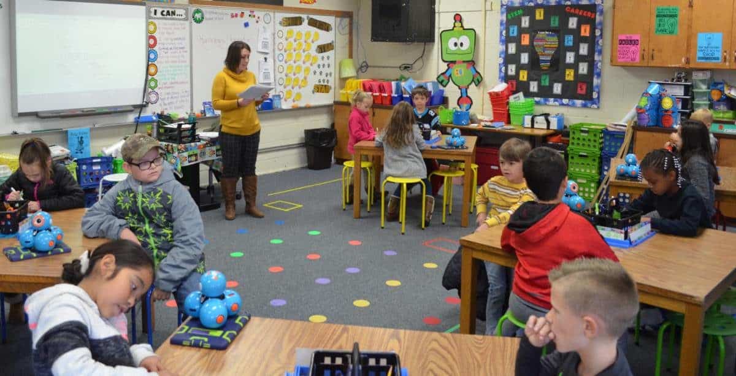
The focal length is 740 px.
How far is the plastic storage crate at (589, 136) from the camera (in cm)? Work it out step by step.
Edges: (569, 137), (602, 137)
Physical span ~ 31.7 cm
Span in pixels = 602 - 569 = 33 px
Distance = focal length * physical span / span in pixels = 740 * 31.7 / 33 = 710.8 cm
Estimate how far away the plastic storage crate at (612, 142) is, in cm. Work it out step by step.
Edges: (615, 130), (610, 157)
Physical span ~ 25.6 cm
Span in pixels = sqrt((615 - 610)**2 + (157 - 130)**2) = 27 px
Distance = focal length * physical span / span in pixels = 740 * 25.6 / 27 = 701.6 cm
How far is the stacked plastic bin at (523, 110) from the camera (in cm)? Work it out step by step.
Edges: (522, 99), (521, 126)
Physical span ~ 27.5 cm
Span in pixels = sqrt((522 - 521)**2 + (126 - 99)**2) = 27 px
Distance = focal length * physical span / span in pixels = 740 * 27.5 / 27 = 753.7 cm
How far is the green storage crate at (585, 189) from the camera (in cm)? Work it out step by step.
Edges: (568, 180), (599, 180)
Physical span ~ 29.7 cm
Span in pixels = 599 - 568 = 31 px
Distance = focal length * physical span / span in pixels = 740 * 29.7 / 31 = 709.0 cm
